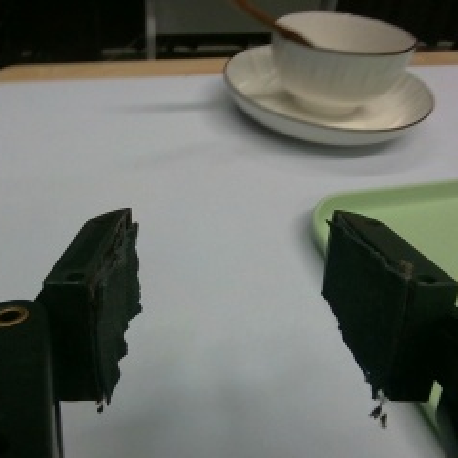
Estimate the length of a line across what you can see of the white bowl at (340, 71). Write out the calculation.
Real size ≈ 10.0 cm
Opposite edges: (274, 52), (399, 77)
Size in pixels = √((399 - 274)² + (77 - 52)²) = 127 px
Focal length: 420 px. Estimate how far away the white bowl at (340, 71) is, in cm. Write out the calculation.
Depth = focal length × real size / size in pixels = 420 × 10.0 / 127 = 33.1 cm
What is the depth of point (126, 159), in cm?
31.4
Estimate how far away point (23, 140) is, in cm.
32.5
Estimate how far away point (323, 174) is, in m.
0.312
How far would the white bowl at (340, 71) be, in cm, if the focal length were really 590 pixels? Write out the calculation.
Depth = focal length × real size / size in pixels = 590 × 10.0 / 127 = 46.5 cm
